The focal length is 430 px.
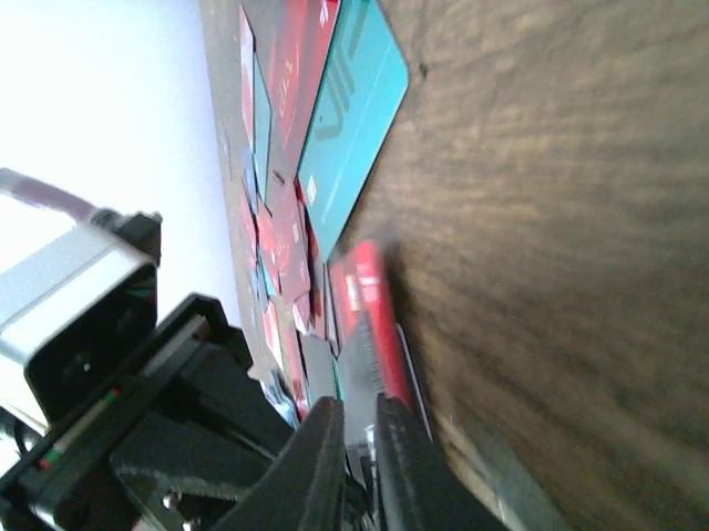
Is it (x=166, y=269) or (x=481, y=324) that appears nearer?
(x=481, y=324)

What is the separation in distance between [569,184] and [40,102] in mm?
829

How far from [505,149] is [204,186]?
769 mm

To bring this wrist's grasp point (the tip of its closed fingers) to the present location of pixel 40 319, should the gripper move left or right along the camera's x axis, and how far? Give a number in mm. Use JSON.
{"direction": "left", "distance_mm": 74}

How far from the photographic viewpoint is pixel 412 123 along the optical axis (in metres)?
0.093

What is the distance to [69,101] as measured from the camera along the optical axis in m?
0.674

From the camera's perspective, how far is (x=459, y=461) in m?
0.094

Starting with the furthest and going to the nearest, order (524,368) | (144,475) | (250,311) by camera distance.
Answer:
(250,311), (144,475), (524,368)

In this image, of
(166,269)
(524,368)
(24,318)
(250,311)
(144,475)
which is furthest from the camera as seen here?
(166,269)

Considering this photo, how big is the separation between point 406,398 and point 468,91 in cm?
7.4

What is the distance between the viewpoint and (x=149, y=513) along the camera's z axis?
0.500 ft

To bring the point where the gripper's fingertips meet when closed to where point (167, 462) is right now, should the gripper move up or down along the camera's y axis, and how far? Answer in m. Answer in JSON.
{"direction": "down", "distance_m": 0.028}

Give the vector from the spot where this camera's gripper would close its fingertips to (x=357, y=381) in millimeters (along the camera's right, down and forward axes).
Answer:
(0, 4, 49)

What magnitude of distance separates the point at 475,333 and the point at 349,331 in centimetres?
7.7

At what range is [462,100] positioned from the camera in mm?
75

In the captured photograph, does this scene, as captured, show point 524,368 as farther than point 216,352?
No

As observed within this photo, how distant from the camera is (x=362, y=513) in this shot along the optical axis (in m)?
0.143

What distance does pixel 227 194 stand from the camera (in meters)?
0.666

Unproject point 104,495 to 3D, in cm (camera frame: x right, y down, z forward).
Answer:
(-8.0, 7.4, 13.8)

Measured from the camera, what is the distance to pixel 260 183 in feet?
1.022

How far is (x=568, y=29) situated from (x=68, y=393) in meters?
0.140

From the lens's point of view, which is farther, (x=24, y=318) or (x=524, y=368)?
(x=24, y=318)

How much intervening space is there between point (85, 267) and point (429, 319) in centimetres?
8.8

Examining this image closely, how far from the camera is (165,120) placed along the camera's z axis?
726 millimetres

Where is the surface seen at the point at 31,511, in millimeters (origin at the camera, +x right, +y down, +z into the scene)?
(-97, 74, 129)

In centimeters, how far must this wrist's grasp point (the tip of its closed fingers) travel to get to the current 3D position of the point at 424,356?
2.2

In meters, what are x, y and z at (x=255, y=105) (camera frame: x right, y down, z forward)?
(-0.065, -0.108, 0.290)
